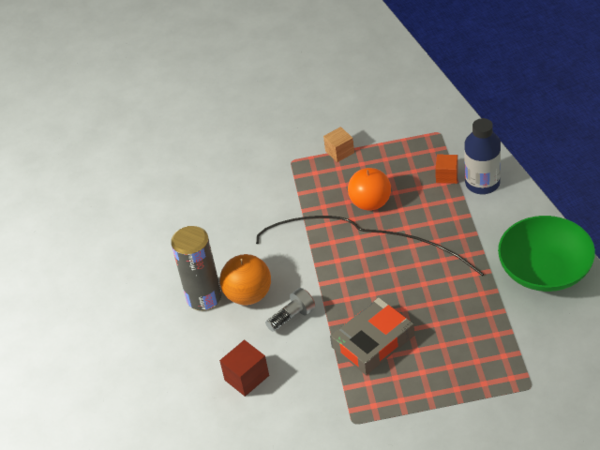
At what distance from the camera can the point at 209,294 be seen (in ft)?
6.019

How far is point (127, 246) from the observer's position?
1.963 metres

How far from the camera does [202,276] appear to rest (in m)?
1.802

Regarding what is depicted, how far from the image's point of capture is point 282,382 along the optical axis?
1757 millimetres

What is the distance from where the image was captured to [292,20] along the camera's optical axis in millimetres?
2298

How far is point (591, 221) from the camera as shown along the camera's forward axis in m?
2.893

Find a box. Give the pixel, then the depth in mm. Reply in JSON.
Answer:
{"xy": [372, 336], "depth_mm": 1759}

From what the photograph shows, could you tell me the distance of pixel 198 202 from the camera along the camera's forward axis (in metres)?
2.010

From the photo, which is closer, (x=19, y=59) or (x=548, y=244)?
(x=548, y=244)

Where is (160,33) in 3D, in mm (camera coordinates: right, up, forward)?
(-253, 349, 2312)

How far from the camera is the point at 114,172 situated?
207.6 cm

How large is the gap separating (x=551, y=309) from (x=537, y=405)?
16.4cm

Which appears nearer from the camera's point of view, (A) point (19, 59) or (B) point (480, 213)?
(B) point (480, 213)

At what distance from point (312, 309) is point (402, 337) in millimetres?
142

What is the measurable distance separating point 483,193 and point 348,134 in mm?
238

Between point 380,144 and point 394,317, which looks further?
point 380,144

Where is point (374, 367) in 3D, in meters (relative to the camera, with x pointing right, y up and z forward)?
(0.103, -0.197, 1.754)

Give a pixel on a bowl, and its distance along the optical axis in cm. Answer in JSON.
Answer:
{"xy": [546, 253], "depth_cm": 186.0}

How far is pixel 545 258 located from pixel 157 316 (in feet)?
1.882
